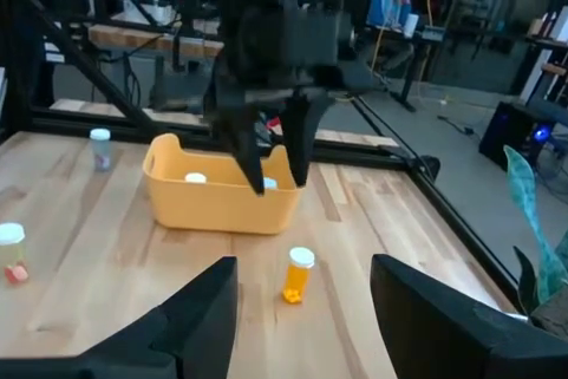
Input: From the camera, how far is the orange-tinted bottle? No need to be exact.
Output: It's about 39 centimetres away.
